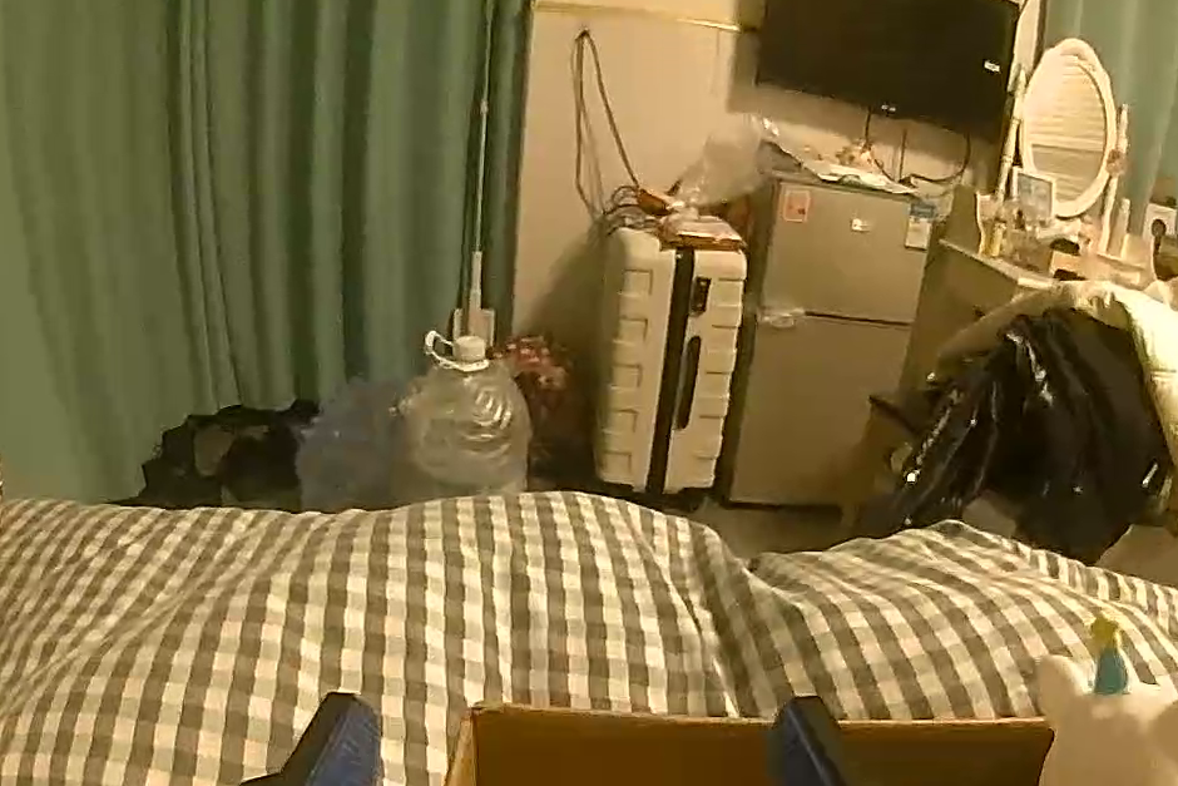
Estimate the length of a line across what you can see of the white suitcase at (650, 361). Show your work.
Real size ≈ 28.4 cm
Endpoints: (603, 356), (733, 372)
Size in the image = √((733 - 603)² + (372 - 356)²) = 131 px
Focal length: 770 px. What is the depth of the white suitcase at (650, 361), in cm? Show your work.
Distance = focal length · real size / size in the image = 770 · 28.4 / 131 = 166.9 cm
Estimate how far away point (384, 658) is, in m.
0.32
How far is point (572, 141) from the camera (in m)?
1.76
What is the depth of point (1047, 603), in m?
0.31
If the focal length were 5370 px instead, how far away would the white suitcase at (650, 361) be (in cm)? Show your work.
Distance = focal length · real size / size in the image = 5370 · 28.4 / 131 = 1164.2 cm
